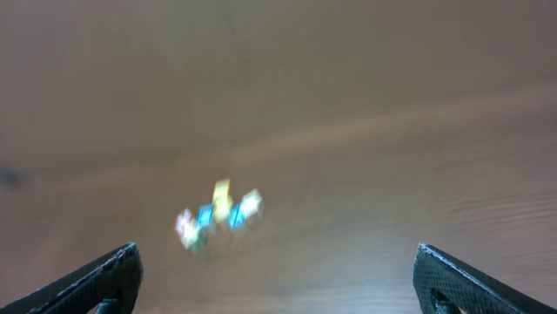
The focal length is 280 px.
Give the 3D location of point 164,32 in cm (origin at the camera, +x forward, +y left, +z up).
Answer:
(50.7, 20.1, 22.2)

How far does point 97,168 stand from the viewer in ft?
2.584

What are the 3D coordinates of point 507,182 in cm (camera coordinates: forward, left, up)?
(44.6, -37.0, -4.3)

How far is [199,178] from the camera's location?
0.653m

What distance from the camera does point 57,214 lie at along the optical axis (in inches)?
28.12

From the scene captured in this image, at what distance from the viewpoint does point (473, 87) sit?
590mm

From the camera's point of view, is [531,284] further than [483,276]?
Yes

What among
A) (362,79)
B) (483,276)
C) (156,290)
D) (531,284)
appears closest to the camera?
(483,276)

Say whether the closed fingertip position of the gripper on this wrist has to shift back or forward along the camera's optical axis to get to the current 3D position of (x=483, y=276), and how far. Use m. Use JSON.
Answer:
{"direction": "back", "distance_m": 0.026}

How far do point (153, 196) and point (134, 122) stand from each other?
181 millimetres

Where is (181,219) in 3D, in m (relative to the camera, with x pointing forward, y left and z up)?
(0.586, 0.197, -0.132)

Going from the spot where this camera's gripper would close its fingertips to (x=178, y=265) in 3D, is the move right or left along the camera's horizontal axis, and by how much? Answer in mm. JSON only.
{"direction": "left", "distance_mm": 177}

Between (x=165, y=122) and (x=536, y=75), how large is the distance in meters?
0.798

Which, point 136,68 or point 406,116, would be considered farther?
point 406,116

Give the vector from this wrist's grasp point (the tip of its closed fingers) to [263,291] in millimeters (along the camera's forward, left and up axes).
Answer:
(347, 20, -178)

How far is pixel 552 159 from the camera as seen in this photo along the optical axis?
0.450 metres

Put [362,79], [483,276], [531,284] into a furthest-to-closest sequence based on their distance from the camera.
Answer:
[362,79]
[531,284]
[483,276]

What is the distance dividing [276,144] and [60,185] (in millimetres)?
640

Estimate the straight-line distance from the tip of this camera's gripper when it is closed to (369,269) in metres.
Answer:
0.378

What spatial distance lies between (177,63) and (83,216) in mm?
447

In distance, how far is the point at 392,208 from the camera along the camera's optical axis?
47.2cm

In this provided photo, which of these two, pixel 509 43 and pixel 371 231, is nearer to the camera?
pixel 371 231

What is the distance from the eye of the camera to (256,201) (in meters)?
0.557

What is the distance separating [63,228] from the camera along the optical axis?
26.45 inches

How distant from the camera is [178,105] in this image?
624mm

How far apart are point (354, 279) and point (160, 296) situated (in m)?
0.328

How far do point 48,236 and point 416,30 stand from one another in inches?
35.99
